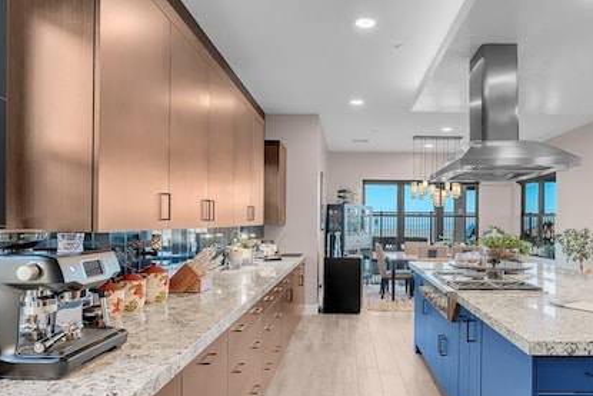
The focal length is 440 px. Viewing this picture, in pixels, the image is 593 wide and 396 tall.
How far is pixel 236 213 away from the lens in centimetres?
397

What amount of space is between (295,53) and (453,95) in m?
1.68

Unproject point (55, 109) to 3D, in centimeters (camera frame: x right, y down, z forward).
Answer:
(-86, -31, 177)

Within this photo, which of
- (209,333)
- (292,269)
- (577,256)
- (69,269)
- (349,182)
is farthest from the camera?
(349,182)

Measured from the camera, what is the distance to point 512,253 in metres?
2.93

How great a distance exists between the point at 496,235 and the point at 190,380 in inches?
94.5

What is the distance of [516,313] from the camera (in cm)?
183

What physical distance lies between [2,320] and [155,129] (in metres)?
1.18

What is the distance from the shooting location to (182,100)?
2.67 meters

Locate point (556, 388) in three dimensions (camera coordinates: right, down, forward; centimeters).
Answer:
(93, 68, 143)

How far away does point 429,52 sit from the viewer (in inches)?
153

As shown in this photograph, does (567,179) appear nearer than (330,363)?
No

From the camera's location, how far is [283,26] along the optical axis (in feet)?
11.8

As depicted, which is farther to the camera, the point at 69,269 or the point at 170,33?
the point at 170,33

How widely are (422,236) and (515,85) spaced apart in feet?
21.5

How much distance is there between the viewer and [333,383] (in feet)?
11.4

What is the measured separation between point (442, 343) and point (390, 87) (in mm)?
3004

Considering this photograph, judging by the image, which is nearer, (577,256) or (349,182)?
(577,256)

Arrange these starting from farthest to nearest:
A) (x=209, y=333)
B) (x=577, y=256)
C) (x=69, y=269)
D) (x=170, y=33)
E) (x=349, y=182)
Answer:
(x=349, y=182), (x=577, y=256), (x=170, y=33), (x=209, y=333), (x=69, y=269)

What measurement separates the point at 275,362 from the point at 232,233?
74.5 inches

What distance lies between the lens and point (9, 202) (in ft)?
5.66

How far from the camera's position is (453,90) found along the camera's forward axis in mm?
4347

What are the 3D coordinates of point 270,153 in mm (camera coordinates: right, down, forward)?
(-298, -555, 5853)
